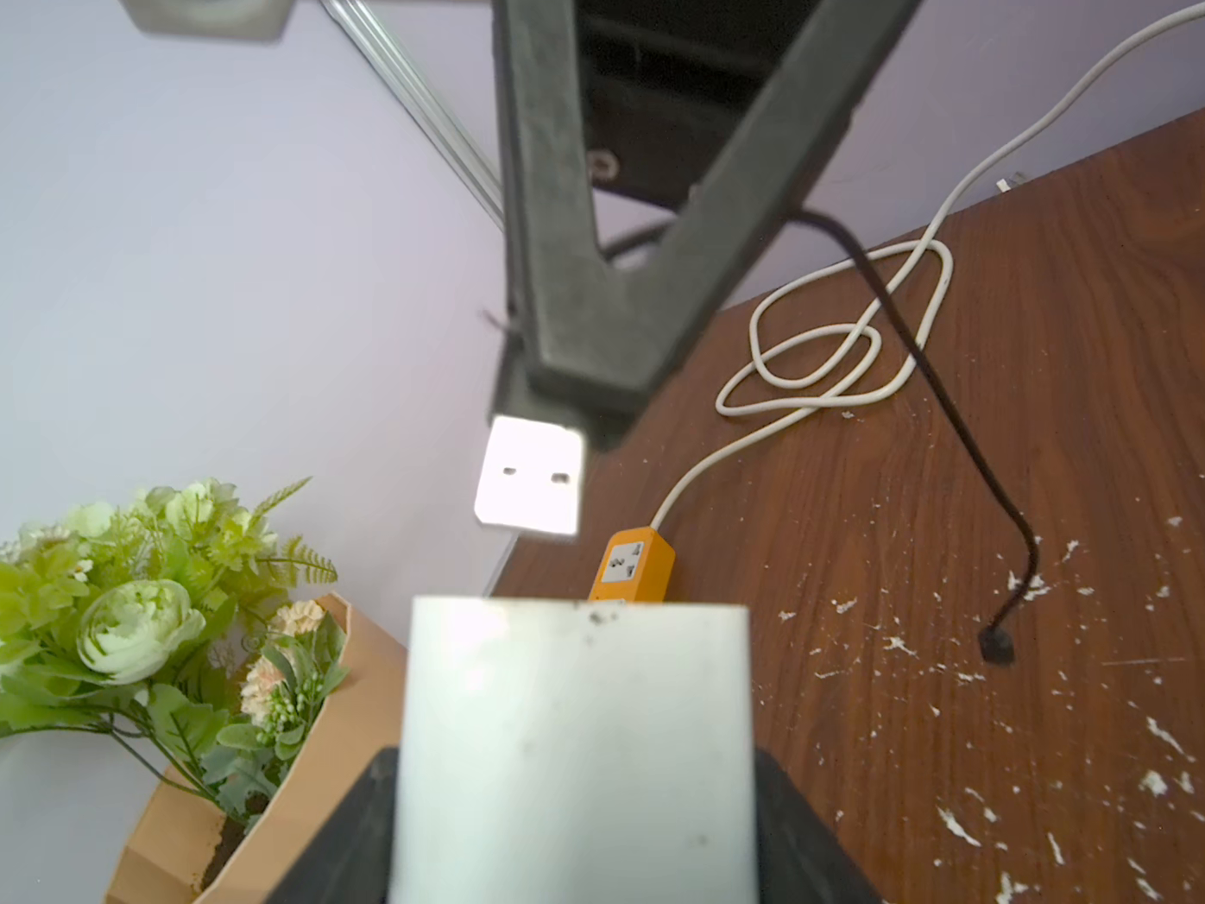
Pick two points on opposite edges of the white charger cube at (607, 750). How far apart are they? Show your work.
Physical size ≈ 4.6 cm
Edges: (400, 750), (753, 750)
Size in the image = 753 − 400 = 353 px
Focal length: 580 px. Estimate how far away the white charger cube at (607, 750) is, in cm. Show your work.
Distance = focal length × physical size ÷ size in the image = 580 × 4.6 ÷ 353 = 7.6 cm
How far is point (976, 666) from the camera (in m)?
0.28
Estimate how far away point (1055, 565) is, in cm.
28.8
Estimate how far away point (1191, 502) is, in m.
0.27
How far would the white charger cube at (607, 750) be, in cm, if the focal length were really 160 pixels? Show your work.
Distance = focal length × physical size ÷ size in the image = 160 × 4.6 ÷ 353 = 2.1 cm
